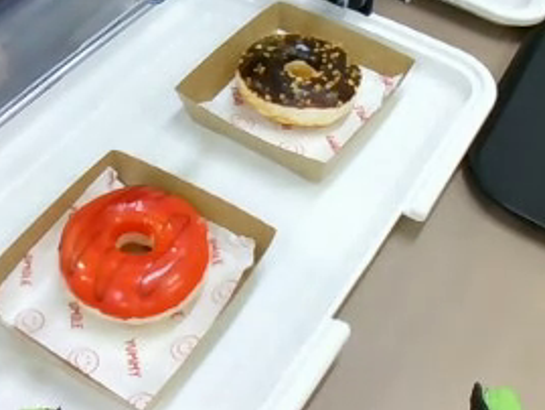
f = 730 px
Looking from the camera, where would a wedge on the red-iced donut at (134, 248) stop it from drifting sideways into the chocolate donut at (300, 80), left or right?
right
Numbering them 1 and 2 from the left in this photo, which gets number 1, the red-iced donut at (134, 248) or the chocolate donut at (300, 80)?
the red-iced donut
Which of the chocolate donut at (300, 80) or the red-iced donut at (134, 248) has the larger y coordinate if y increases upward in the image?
the chocolate donut
